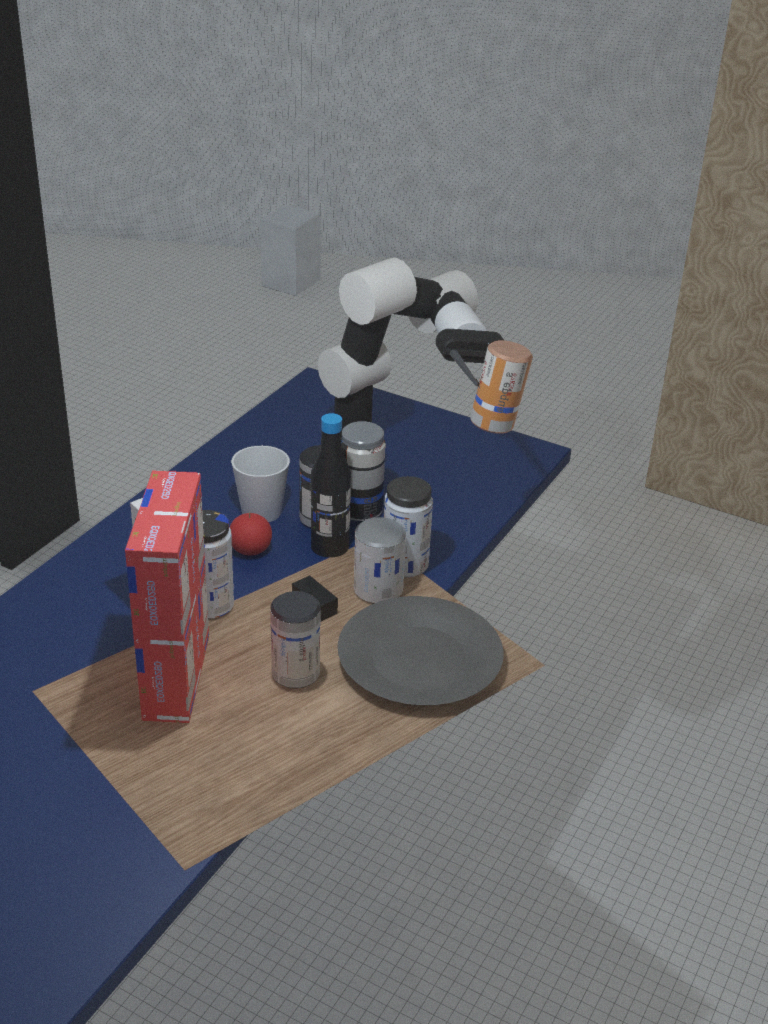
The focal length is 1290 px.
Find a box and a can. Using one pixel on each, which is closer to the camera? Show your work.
Box: pixel (168, 595), depth: about 157.1 cm
Can: pixel (501, 386), depth: about 184.5 cm
Compare the depths: 157.1 < 184.5
Answer: box
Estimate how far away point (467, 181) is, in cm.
479.2
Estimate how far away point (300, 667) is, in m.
1.73
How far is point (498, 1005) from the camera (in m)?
2.31
